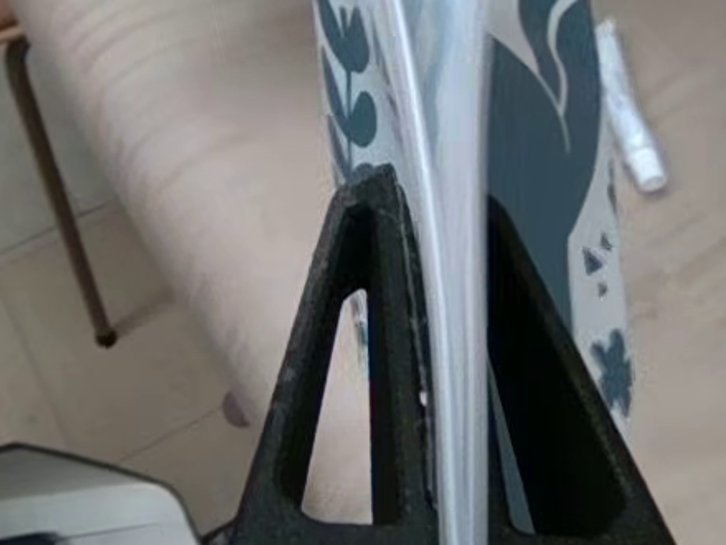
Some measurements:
> How far is the surface at <647, 199> from me, looking through this camera, in millimeters? No need to be exact.
It's 349 millimetres away.
> Give an estimate of the distance between the surface at <223, 149> and the surface at <28, 223>. (in millimeters) No need to be exact.
I get 1012 millimetres.
> How far from the camera would you say the surface at <28, 223> is, in millimeters? No need to be exact.
Maybe 1314 millimetres.
> Now determine: the surface at <215, 410> or the surface at <197, 251>, which is farther from the camera?
The surface at <215, 410>.
> In terms of distance from the camera, does the surface at <223, 149> exceed the surface at <683, 342>? True or false?
true
> From this vantage point, how far off is the surface at <155, 321>, in millimeters? No need to be exact.
Close to 1236 millimetres.
